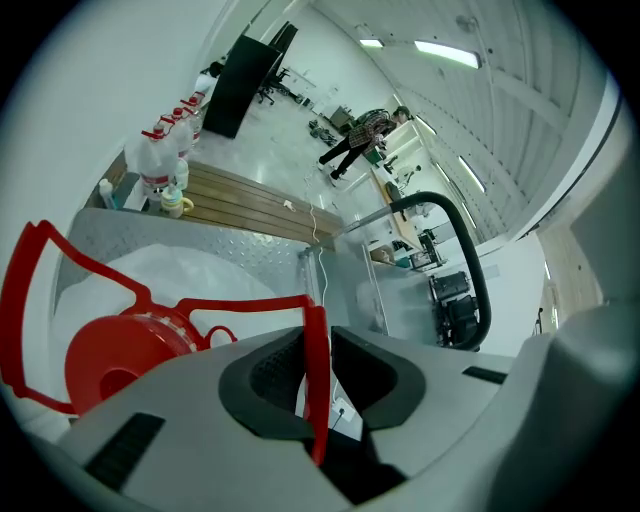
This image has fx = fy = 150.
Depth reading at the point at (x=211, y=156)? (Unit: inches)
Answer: 43.9 inches.
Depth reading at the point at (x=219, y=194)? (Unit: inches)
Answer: 37.1 inches.
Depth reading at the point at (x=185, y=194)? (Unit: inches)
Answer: 29.6 inches.
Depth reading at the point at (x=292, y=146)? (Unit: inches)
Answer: 83.9 inches.
